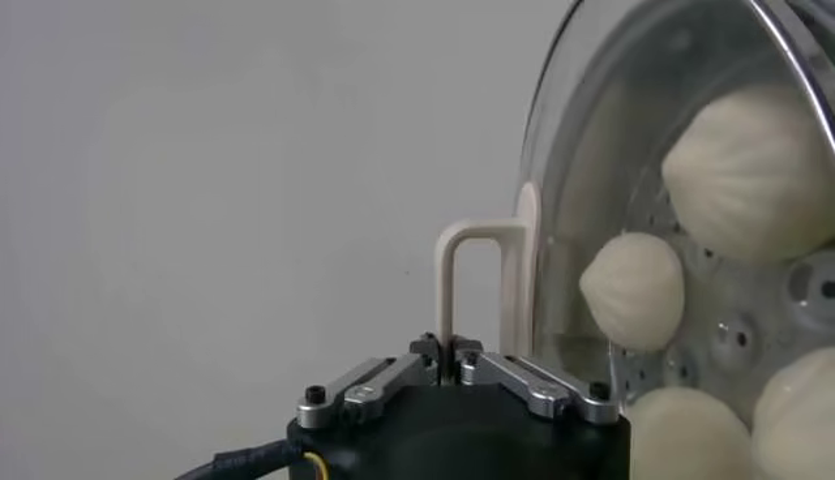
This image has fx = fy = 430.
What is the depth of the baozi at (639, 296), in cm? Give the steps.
True size ≈ 7.4 cm
Endpoints: (614, 239), (662, 348)
Apparent size = √((662 − 614)² + (348 − 239)²) = 119 px
Distance = focal length × true size / apparent size = 430 × 7.4 / 119 = 26.7 cm
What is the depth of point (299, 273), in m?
0.56
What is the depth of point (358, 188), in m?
0.54
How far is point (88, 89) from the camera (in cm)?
54.8
